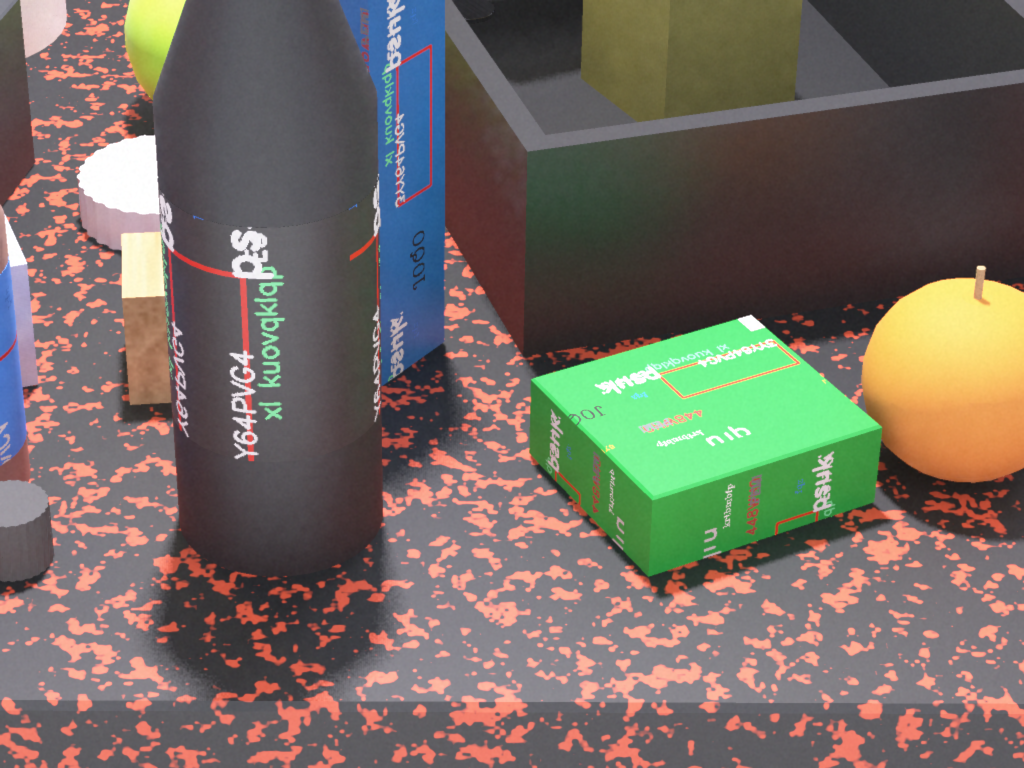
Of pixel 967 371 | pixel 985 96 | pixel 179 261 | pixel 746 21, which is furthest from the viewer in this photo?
pixel 746 21

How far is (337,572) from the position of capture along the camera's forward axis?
30.70 inches

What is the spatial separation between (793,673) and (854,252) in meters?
0.198

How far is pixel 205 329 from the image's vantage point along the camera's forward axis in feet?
2.420

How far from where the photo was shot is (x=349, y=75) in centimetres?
71.2

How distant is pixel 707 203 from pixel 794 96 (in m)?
0.164

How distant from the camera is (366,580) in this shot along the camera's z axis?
0.777 metres

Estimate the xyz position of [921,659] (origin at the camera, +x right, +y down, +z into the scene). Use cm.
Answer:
(11.3, 7.6, 75.1)

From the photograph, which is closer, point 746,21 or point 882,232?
point 882,232

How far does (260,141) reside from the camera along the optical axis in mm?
702

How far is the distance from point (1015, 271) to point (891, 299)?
0.046 metres

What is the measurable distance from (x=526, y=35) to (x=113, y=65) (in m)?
0.161

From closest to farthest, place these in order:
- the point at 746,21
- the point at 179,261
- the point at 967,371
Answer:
the point at 179,261, the point at 967,371, the point at 746,21

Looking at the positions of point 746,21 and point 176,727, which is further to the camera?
point 746,21

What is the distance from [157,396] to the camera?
85.0cm

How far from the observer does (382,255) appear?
0.835m

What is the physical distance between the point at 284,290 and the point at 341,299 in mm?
18

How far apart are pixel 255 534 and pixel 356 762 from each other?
0.074 metres

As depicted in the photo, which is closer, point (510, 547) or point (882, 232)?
point (510, 547)

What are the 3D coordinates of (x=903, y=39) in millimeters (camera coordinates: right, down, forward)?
(146, -129, 1017)

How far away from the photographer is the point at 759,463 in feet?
2.556

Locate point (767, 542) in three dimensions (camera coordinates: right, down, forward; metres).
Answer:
(0.075, 0.046, 0.795)

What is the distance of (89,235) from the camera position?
3.075 feet
